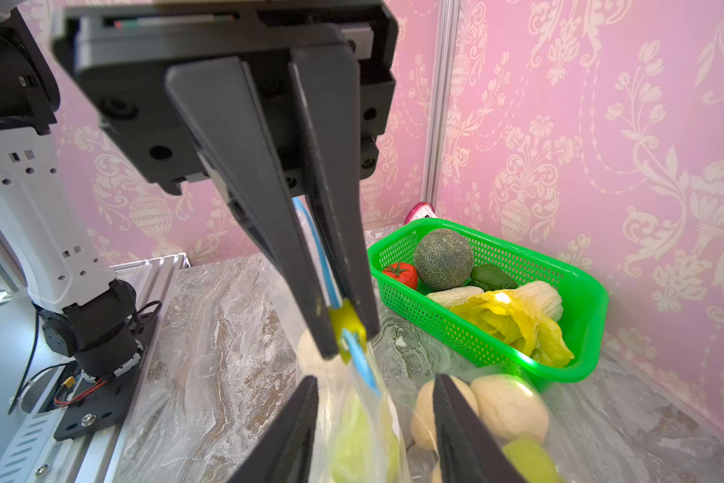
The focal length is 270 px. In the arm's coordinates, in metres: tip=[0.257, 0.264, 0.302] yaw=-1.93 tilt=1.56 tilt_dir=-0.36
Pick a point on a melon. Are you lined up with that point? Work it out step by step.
Melon: pixel (442, 258)
Where the gripper would land, going straight down: (374, 391)
Error right in the picture ≈ 0.130 m
Error up in the picture ≈ 0.378 m
Picture right, in the arm's axes = (cos(yaw), sin(yaw)) = (cos(-1.93), sin(-1.93)) = (-0.352, -0.936)
Picture up, in the arm's axes = (-sin(yaw), cos(yaw)) = (0.936, -0.352)
Move = error right × picture right + error up × picture up = 0.130 × (-0.352, -0.936) + 0.378 × (0.936, -0.352) = (0.308, -0.255) m
Goal = tip + move = (0.257, 0.264) + (0.308, -0.255) = (0.565, 0.009) m
Length of the move = √(0.308² + (-0.255)²) = 0.400 m
Lined up (within 0.02 m)? 0.400 ≥ 0.02, so no
